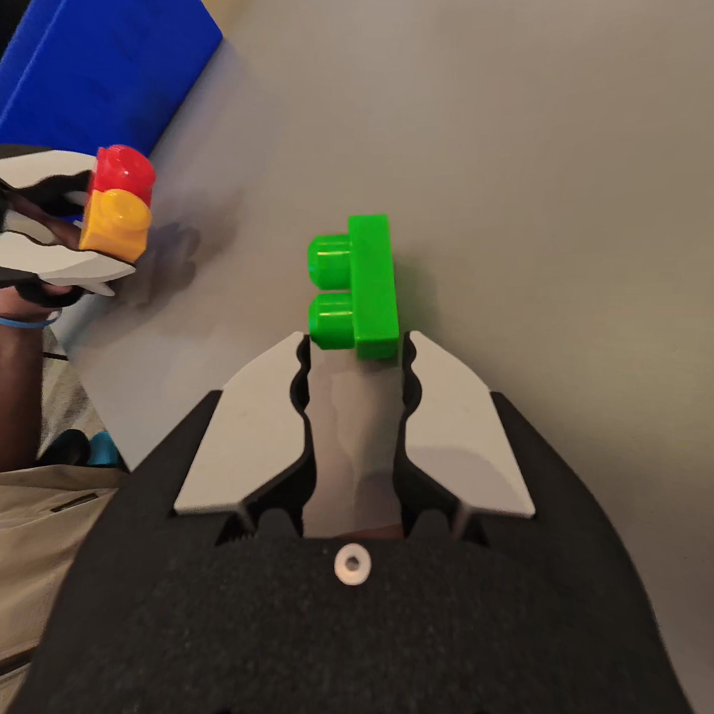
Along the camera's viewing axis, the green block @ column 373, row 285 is 13.3 centimeters out.
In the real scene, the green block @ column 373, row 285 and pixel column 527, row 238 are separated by 7.4 centimeters, point to point.
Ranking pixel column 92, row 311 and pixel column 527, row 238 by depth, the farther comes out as pixel column 92, row 311.
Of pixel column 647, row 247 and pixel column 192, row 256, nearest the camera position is pixel column 647, row 247.
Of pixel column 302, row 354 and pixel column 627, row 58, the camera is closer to pixel column 302, row 354.
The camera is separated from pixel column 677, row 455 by 10.0 centimeters.
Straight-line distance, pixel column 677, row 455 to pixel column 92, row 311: 47.5 centimeters.
